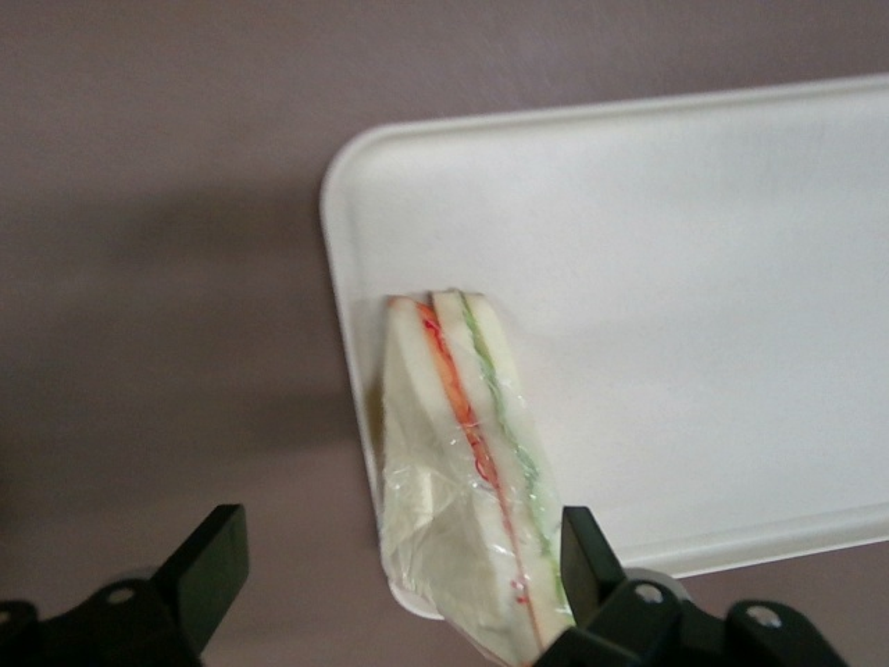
gripper approach offset of the sandwich at (466, 460): 0.05 meters
the sandwich at (466, 460) L-R distance from jaws: Right 0.02 meters
